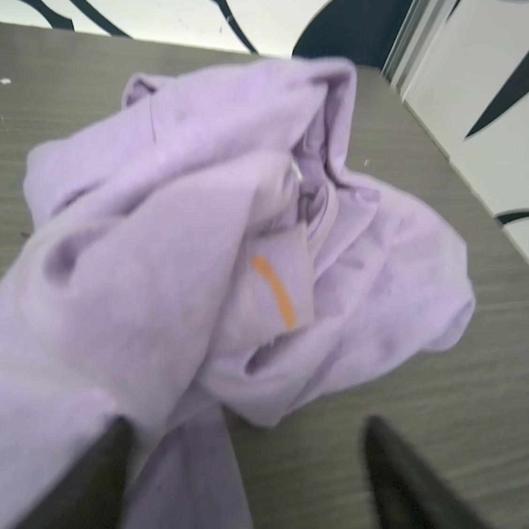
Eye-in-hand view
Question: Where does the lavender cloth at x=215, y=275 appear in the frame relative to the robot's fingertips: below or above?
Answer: above

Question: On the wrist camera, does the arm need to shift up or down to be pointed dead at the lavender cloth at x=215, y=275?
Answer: up

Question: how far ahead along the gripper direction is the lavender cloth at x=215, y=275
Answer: 0.017 m

